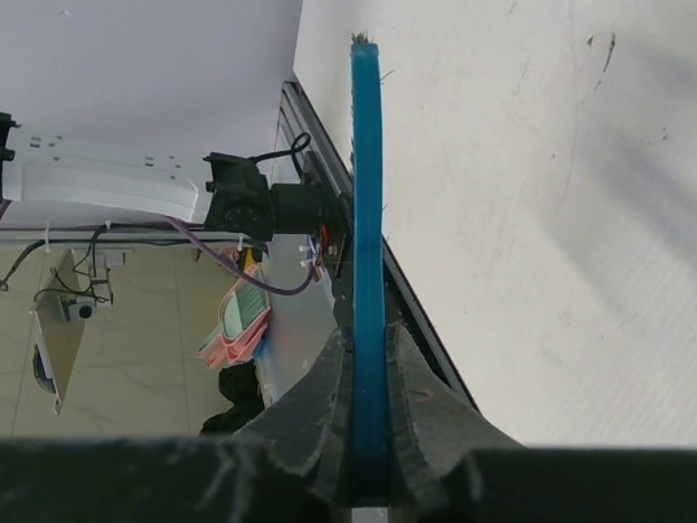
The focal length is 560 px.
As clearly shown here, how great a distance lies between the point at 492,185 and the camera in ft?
1.183

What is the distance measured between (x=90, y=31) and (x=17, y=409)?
8.578 feet

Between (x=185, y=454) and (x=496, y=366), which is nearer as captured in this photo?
(x=185, y=454)

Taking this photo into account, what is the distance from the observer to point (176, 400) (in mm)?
3030

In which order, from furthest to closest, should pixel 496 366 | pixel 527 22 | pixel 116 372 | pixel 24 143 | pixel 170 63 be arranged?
pixel 116 372 > pixel 170 63 > pixel 24 143 > pixel 496 366 > pixel 527 22

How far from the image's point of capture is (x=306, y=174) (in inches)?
29.64

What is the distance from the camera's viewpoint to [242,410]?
2.798 meters

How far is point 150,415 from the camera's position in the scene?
2.937m

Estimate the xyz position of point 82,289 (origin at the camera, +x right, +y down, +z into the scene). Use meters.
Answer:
(-0.522, 0.053, 1.110)

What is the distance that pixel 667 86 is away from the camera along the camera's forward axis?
0.235 metres

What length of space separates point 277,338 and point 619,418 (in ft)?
2.492

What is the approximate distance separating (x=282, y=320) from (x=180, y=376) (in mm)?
2417

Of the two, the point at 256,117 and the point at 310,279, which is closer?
the point at 310,279

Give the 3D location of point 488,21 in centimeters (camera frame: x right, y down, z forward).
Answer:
(9.2, -15.8, 36.3)

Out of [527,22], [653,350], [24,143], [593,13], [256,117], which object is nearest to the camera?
[653,350]

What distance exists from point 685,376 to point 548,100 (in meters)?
0.164

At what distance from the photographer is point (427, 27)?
442mm

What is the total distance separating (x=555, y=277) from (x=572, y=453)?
0.290m

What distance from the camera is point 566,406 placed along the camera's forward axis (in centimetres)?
29.5

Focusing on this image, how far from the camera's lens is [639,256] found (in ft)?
0.820

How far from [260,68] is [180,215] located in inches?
14.66

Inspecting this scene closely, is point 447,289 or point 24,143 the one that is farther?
point 24,143

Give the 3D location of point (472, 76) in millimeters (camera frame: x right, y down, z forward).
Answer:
(85, -129, 381)
